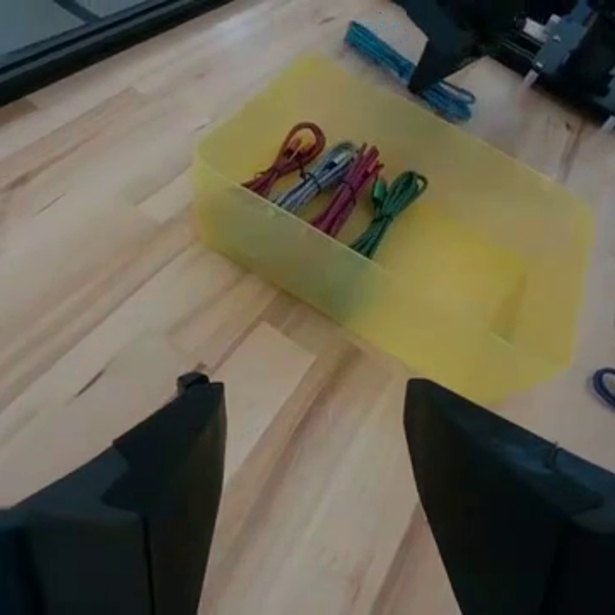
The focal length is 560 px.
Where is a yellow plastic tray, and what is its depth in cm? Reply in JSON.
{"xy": [480, 229], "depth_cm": 46.4}
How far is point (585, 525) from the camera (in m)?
0.06
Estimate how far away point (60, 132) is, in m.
0.41
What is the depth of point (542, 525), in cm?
6.3
